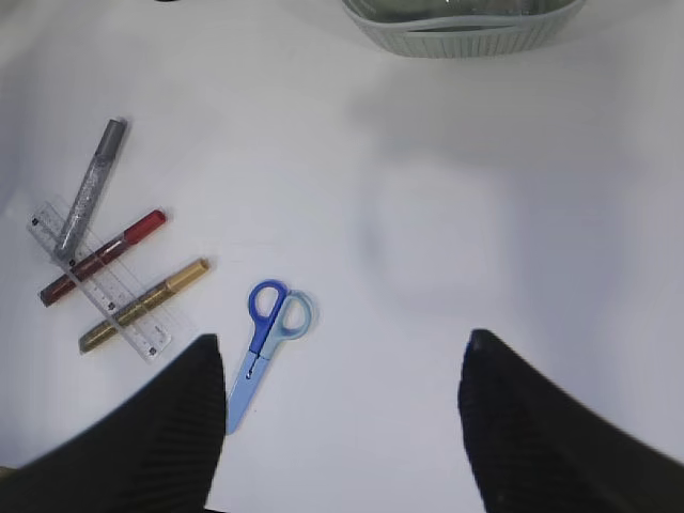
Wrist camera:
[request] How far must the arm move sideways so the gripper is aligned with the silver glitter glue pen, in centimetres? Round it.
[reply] Just about 21 cm to the left.
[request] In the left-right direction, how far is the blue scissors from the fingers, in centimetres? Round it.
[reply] Looks like 5 cm to the left.
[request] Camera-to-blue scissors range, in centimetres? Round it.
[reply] It's about 40 cm away.
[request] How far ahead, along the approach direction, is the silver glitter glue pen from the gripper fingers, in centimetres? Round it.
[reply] 31 cm ahead.
